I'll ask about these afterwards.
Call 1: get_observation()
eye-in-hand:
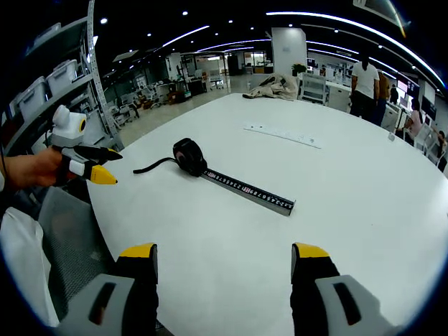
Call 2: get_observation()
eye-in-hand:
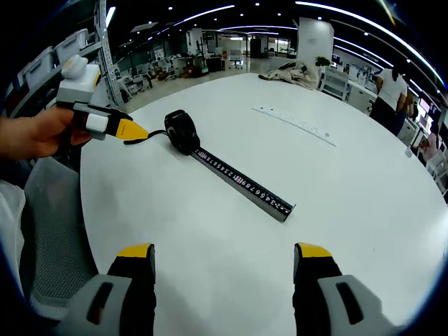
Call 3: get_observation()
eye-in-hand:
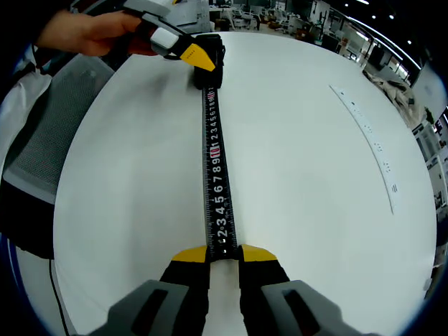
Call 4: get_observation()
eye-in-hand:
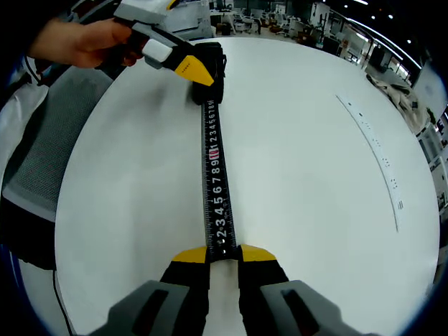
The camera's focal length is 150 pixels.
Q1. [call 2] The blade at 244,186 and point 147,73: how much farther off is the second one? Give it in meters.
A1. 3.363 meters

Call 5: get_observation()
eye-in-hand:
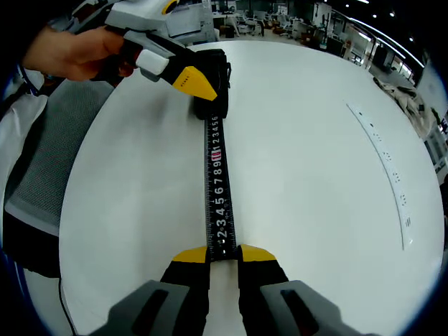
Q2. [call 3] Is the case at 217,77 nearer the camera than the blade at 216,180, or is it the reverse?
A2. the blade

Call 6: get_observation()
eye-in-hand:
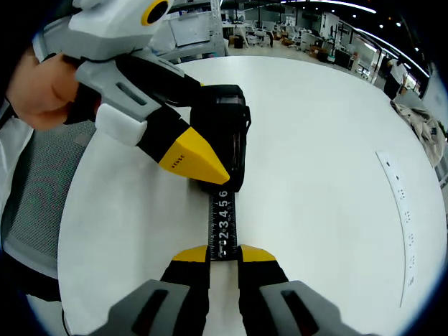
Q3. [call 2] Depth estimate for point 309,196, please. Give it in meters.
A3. 0.236 meters

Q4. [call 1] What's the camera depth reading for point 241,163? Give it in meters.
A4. 0.402 meters

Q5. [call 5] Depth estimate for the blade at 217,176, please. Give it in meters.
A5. 0.139 meters

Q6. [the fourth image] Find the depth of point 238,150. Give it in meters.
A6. 0.172 meters

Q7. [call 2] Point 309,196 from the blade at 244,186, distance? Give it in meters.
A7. 0.121 meters

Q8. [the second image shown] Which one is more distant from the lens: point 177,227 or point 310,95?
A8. point 310,95

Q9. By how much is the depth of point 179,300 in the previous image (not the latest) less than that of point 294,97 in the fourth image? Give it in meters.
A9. 0.182 meters

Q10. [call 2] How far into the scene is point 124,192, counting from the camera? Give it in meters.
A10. 0.262 meters

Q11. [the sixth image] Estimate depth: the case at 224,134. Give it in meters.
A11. 0.107 meters

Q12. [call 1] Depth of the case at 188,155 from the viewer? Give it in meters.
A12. 0.350 meters

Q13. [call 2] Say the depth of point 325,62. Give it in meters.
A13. 2.269 meters

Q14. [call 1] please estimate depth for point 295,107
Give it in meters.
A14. 0.754 meters

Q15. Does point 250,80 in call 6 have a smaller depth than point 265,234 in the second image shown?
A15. nope

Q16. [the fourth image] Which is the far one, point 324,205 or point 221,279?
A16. point 324,205

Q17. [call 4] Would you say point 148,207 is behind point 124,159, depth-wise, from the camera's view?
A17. nope

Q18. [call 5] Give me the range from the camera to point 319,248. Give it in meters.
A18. 0.113 meters

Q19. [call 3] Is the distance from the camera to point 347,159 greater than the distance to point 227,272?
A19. yep

